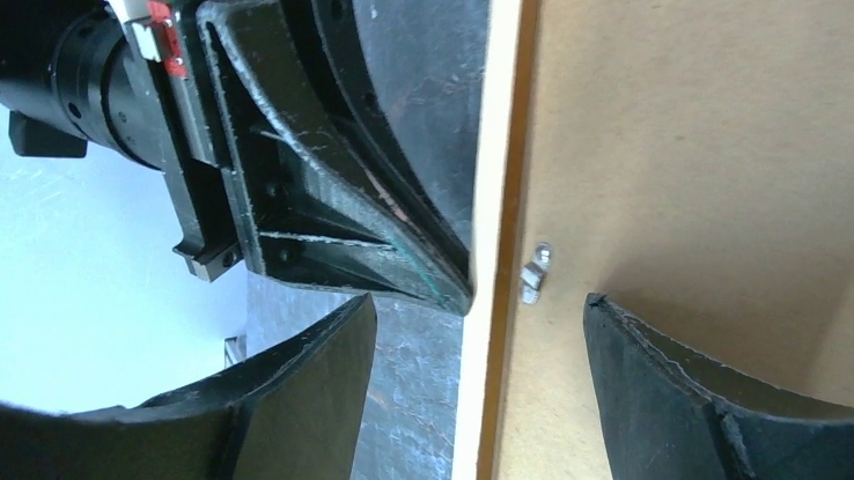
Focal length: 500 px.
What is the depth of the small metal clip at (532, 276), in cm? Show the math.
Actual size ≈ 2.3 cm
Edge pixels: (524, 303), (544, 243)
Size in the image = sqrt((544 - 524)^2 + (303 - 243)^2) = 63 px
Depth = focal length * actual size / size in the image = 500 * 2.3 / 63 = 18.3 cm
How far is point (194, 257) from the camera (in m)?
0.175
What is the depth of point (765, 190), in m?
0.114
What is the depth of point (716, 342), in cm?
12.8
